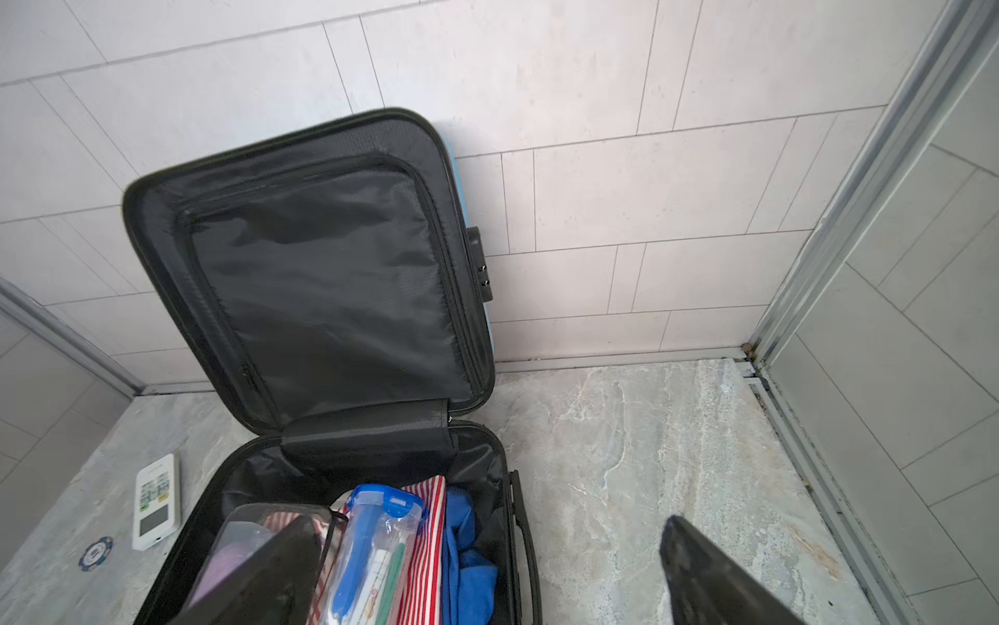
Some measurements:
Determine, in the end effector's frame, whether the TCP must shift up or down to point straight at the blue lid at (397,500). down
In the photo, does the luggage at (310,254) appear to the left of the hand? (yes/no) yes
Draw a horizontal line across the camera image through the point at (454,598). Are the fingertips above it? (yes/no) yes
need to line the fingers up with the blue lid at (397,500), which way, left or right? left
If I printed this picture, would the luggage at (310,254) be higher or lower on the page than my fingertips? higher
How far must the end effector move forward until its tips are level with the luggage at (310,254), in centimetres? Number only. 34.2
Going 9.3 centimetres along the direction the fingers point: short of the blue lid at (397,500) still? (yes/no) yes
